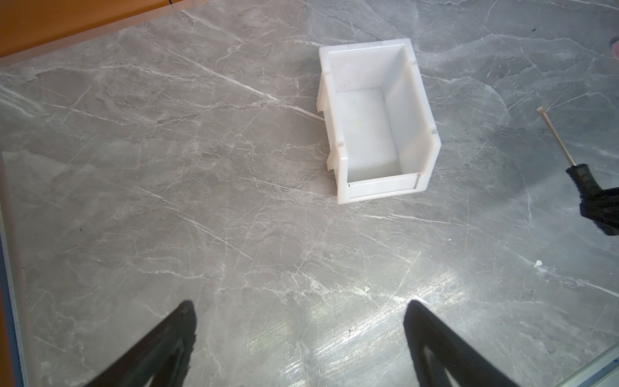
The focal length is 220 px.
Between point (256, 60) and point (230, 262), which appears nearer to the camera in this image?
point (230, 262)

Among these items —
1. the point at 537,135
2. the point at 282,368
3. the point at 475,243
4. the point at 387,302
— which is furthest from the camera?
the point at 537,135

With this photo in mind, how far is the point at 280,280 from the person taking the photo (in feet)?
0.941

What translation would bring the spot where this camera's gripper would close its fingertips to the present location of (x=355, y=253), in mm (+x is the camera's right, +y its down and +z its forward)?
(72, 30, 204)

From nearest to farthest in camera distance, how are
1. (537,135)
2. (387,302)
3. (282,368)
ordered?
(282,368)
(387,302)
(537,135)

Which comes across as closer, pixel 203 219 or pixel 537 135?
pixel 203 219

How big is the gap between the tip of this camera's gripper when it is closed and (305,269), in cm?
20.3

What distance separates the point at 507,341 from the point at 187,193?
1.527 ft

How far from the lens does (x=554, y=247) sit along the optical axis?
311 millimetres

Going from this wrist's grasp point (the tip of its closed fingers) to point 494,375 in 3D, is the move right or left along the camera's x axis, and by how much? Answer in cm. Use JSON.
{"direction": "right", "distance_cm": 5.3}

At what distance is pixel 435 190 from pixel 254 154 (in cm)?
27.3

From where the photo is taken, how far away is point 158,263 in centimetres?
28.5

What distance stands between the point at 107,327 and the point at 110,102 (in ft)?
0.971

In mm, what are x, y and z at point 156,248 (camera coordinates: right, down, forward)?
(-195, 73, 289)

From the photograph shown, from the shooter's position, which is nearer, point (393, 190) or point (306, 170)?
point (393, 190)

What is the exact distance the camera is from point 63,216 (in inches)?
11.51

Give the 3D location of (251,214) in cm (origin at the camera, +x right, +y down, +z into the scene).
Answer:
(-7.2, 3.2, 30.3)

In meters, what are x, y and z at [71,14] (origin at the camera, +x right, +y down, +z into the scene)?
(-0.379, -0.269, 0.353)

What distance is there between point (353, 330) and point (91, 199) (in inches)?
15.36

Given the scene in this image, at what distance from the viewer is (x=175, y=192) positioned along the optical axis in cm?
30.5

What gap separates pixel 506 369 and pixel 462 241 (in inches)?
5.96

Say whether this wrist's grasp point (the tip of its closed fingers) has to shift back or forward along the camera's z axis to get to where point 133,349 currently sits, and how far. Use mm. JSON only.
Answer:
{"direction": "back", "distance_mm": 29}

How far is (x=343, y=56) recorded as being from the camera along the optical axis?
279 mm

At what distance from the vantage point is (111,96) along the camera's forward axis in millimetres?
332

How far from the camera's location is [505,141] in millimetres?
344

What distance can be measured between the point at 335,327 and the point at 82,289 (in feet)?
1.068

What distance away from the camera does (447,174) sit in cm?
32.8
